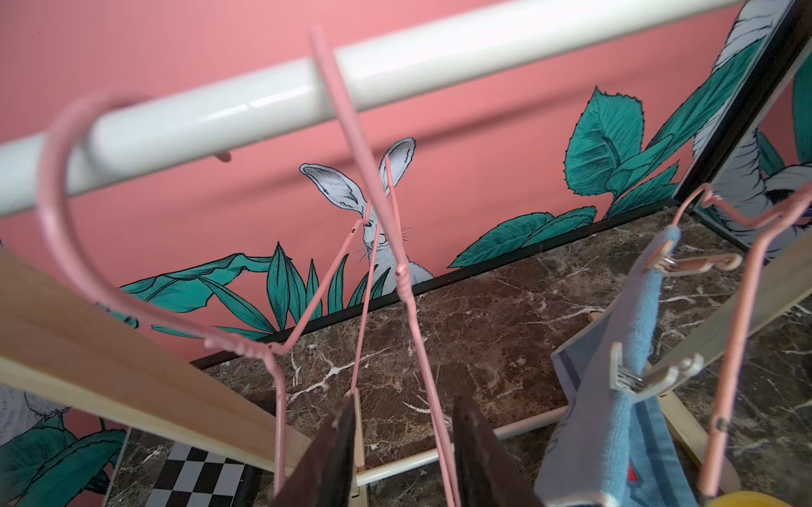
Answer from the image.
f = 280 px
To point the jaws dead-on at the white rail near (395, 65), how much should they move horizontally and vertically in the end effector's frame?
Left: 1 mm and up: 93 mm.
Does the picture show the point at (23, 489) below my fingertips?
Yes.
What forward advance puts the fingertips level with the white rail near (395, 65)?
12 mm.
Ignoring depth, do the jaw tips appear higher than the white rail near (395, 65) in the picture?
No.
